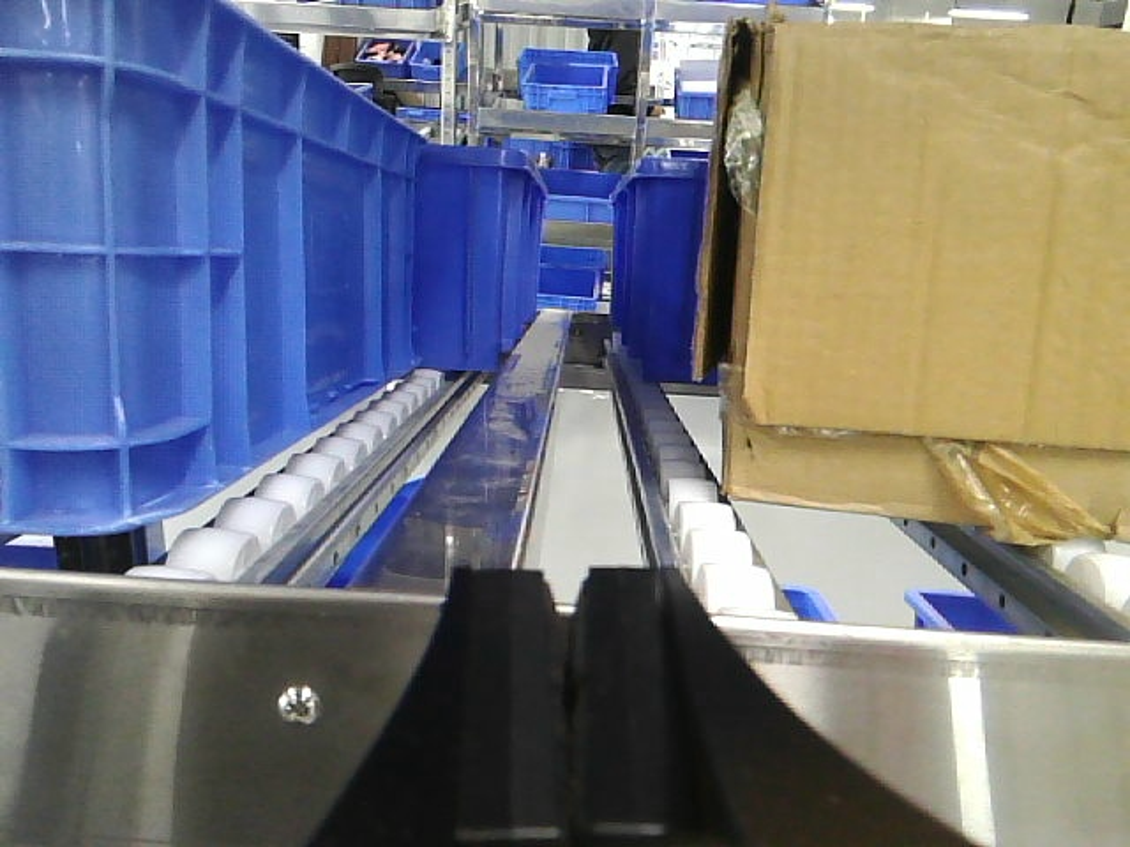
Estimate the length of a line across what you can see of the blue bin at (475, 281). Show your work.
True size ~ 16.7 cm
Opposite edges: (472, 369), (482, 148)
Size in the image = sqrt((482 - 472)**2 + (369 - 148)**2) = 221 px
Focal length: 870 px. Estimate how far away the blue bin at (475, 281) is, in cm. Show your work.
Depth = focal length * true size / size in the image = 870 * 16.7 / 221 = 65.7 cm
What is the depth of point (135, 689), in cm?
19.2
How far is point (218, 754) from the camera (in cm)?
19.0
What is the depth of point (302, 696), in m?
0.191
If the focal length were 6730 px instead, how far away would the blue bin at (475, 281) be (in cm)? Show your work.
Depth = focal length * true size / size in the image = 6730 * 16.7 / 221 = 508.6 cm
